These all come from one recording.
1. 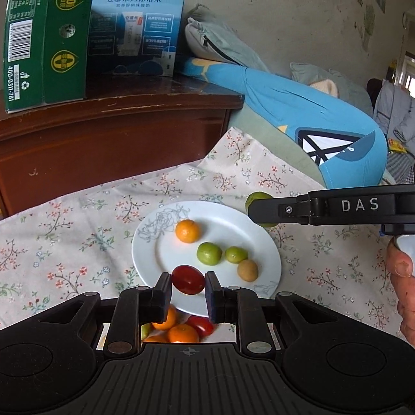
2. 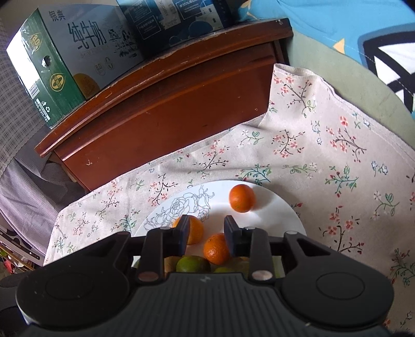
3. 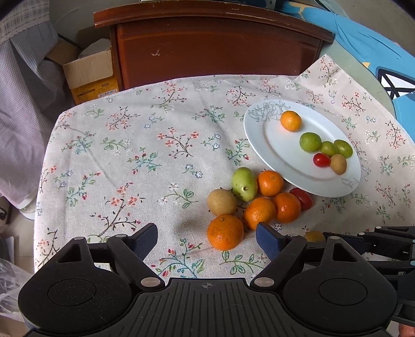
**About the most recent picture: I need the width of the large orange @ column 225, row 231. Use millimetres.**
33 mm.

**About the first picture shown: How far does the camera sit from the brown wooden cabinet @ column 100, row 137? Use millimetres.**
326 mm.

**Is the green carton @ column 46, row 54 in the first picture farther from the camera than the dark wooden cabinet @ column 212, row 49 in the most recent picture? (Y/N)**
N.

